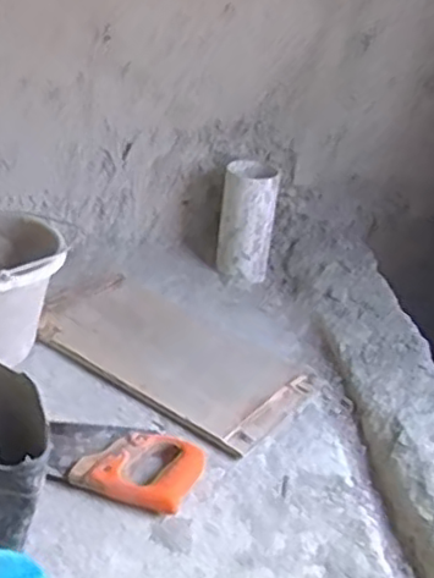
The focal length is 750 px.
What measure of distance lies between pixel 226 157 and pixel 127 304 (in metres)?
0.317

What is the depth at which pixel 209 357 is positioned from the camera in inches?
41.75

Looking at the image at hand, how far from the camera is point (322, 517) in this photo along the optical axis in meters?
0.862

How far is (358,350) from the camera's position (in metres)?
1.096

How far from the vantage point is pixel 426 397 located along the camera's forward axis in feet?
3.296

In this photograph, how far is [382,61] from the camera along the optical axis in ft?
4.099

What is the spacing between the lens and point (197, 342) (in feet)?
3.582

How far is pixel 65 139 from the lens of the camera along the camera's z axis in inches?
46.43

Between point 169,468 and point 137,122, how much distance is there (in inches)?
23.01

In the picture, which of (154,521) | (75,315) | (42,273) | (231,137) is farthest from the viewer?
(231,137)

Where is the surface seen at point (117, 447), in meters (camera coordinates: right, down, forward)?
(-0.116, 0.183, 0.863)

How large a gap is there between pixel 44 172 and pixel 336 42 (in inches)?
20.35

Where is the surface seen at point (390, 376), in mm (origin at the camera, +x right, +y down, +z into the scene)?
(236, 120, 1048)

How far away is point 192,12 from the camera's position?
3.625 ft

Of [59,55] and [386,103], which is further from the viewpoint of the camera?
[386,103]

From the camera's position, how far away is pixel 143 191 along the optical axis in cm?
125.7

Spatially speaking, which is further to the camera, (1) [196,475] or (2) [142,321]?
(2) [142,321]

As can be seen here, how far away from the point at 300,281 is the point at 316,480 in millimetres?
447

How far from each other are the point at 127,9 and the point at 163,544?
0.739 m

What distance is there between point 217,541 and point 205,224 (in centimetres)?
64.8

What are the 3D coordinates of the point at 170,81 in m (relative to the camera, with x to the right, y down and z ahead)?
(-0.074, -0.327, 1.164)

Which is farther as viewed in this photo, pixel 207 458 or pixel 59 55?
pixel 59 55

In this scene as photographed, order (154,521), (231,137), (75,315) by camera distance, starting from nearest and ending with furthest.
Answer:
(154,521) → (75,315) → (231,137)
